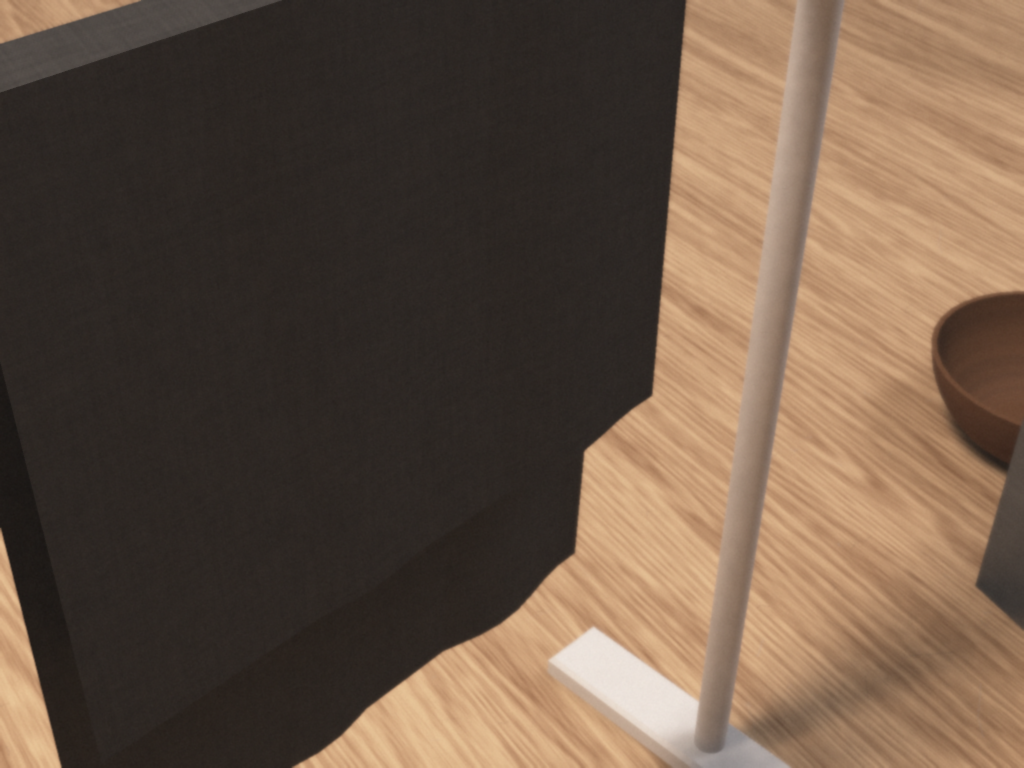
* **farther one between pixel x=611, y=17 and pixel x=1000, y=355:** pixel x=1000, y=355
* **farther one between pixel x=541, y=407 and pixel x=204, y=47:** pixel x=541, y=407
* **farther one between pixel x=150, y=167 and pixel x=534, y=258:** pixel x=534, y=258
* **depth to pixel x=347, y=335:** 0.321 metres
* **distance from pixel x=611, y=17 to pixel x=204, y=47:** 0.113 metres
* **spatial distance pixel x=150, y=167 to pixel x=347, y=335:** 0.069 metres
